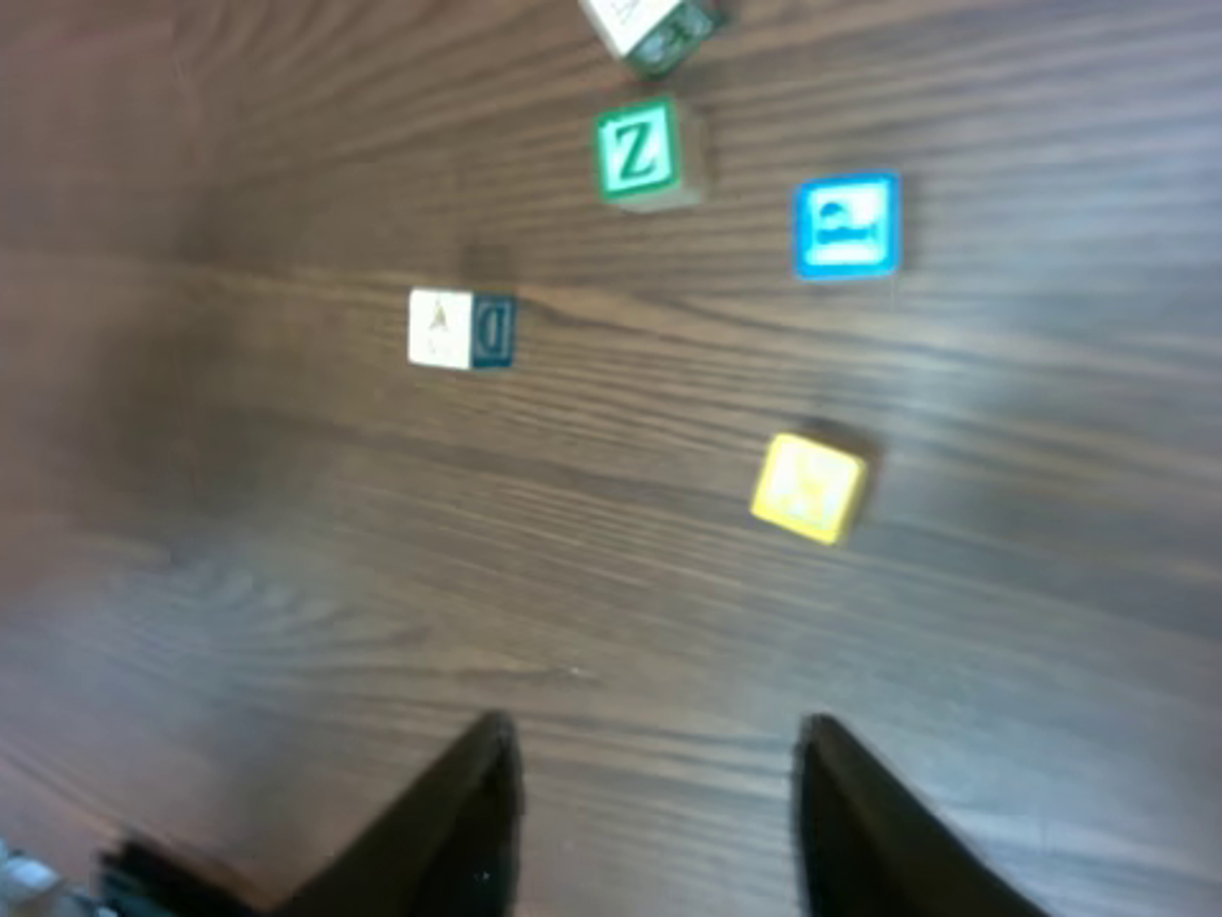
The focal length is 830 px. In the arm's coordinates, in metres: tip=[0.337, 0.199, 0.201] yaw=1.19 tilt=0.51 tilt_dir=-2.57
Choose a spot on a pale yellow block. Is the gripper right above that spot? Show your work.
Pale yellow block: pixel (808, 492)
Going straight down, the gripper lands at: (908, 479)
Error right in the image ≈ -0.027 m
Error up in the image ≈ -0.001 m
Image right, in the arm's axes = (cos(yaw), sin(yaw)) = (cos(1.19), sin(1.19)) = (0.372, 0.928)
Image up, in the arm's axes = (-sin(yaw), cos(yaw)) = (-0.928, 0.372)
Move = error right · image right + error up · image up = -0.027 · (0.372, 0.928) + (-0.001) · (-0.928, 0.372) = (-0.009, -0.025) m
New position = tip + move = (0.337, 0.199) + (-0.009, -0.025) = (0.328, 0.174) m
Distance to move = √((-0.009)² + (-0.025)²) = 0.027 m
Lined up (within 0.02 m)? 0.027 ≥ 0.02, so no
